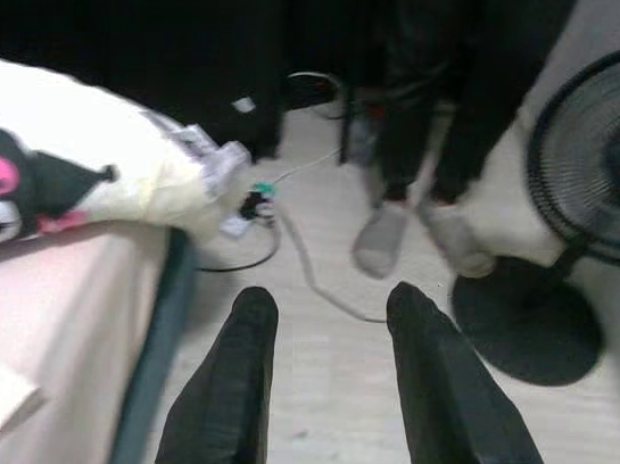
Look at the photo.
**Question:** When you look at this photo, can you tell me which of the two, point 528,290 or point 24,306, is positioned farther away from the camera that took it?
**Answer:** Between point 528,290 and point 24,306, the greater distance from the camera belongs to point 528,290.

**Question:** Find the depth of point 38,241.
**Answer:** In this image, the depth of point 38,241 is roughly 51 cm.

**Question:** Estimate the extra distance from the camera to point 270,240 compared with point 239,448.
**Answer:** How much farther point 270,240 is than point 239,448 from the camera: 106 cm.

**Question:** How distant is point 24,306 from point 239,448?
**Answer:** The actual distance between point 239,448 and point 24,306 is close to 48 cm.

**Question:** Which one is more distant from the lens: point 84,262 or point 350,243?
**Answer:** Given point 84,262 and point 350,243, the farther one from the lens is point 350,243.

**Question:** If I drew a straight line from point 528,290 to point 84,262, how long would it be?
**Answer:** As the crow flies, point 528,290 to point 84,262 is 91 cm.

